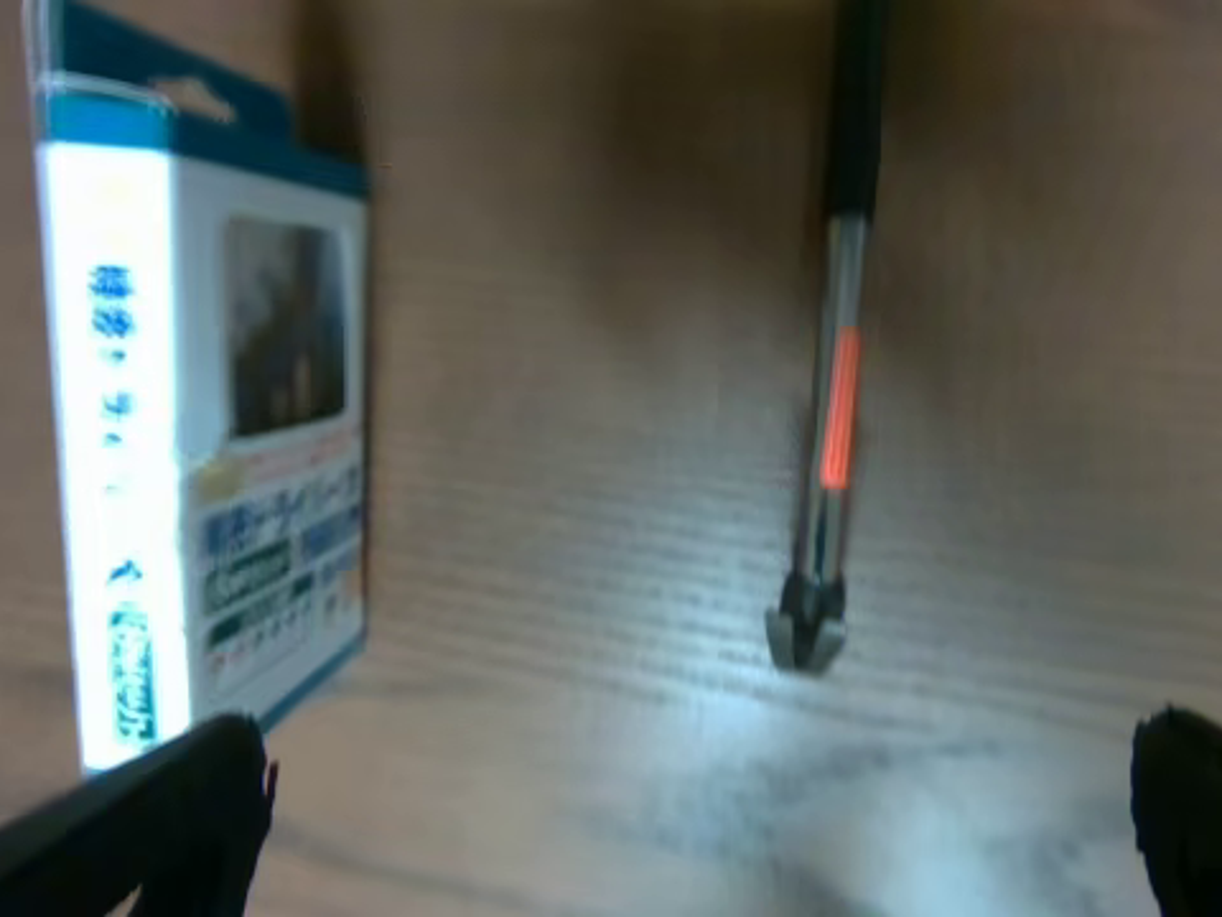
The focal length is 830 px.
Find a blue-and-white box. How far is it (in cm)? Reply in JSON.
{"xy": [204, 220], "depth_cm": 14.9}
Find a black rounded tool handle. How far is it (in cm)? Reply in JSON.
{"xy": [866, 52], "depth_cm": 18.8}
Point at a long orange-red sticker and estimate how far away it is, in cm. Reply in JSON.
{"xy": [846, 370], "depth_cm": 18.3}
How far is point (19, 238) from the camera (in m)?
0.22
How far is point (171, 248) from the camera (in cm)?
14.2
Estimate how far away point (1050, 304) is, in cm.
19.8
